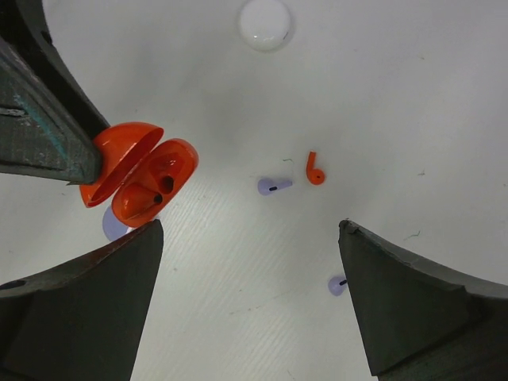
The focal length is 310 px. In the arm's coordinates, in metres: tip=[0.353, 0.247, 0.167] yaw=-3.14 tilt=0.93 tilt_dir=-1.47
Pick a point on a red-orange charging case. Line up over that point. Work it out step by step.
Red-orange charging case: at (147, 176)
Going straight down, the gripper lands at: (271, 214)
Offset right in the picture ≈ -0.045 m
Offset up in the picture ≈ 0.023 m
Picture right, in the arm's axes = (cos(yaw), sin(yaw)) = (cos(-3.14), sin(-3.14)) = (-1.000, -0.002)
Picture up, in the arm's axes = (-sin(yaw), cos(yaw)) = (0.002, -1.000)
Move = offset right × picture right + offset up × picture up = -0.045 × (-1.000, -0.002) + 0.023 × (0.002, -1.000) = (0.045, -0.023) m
New position = tip + move = (0.353, 0.247) + (0.045, -0.023) = (0.398, 0.224) m
Distance to move = √(0.045² + (-0.023)²) = 0.051 m
Lined up before moving (within 0.02 m)? 0.051 ≥ 0.02, so no
